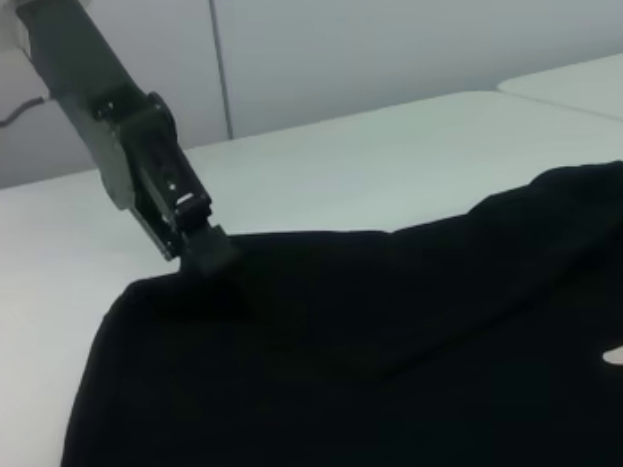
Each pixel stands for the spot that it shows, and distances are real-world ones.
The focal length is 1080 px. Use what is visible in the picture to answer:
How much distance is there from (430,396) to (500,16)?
0.647 metres

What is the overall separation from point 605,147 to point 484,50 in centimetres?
30.9

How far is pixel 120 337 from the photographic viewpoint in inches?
19.14

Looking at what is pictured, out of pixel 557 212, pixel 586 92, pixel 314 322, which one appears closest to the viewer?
pixel 314 322

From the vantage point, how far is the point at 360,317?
1.581ft

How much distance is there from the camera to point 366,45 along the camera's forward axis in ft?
3.136

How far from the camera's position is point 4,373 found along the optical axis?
494 mm

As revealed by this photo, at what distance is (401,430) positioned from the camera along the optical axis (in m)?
0.391

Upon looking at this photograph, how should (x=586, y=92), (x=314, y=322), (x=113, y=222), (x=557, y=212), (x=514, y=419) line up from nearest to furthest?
1. (x=514, y=419)
2. (x=314, y=322)
3. (x=557, y=212)
4. (x=113, y=222)
5. (x=586, y=92)

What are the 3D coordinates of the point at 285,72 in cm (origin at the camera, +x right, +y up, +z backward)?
(-2.3, 14.0, -94.1)

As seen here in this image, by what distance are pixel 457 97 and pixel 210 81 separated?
211mm

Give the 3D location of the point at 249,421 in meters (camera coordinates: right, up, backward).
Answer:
(-0.022, -0.069, -0.410)

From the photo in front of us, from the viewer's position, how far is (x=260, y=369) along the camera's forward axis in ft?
1.471

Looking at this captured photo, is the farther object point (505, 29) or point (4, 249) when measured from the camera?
point (505, 29)

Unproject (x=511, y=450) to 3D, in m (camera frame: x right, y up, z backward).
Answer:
(0.067, -0.073, -0.368)

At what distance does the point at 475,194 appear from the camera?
64.6cm

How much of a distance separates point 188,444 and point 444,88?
0.649 metres

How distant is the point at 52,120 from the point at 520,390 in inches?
22.76

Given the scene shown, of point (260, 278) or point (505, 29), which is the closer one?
point (260, 278)

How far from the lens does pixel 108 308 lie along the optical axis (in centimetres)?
55.4

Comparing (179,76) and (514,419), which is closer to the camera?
(514,419)

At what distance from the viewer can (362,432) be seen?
1.289 feet

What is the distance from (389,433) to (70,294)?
24.6cm
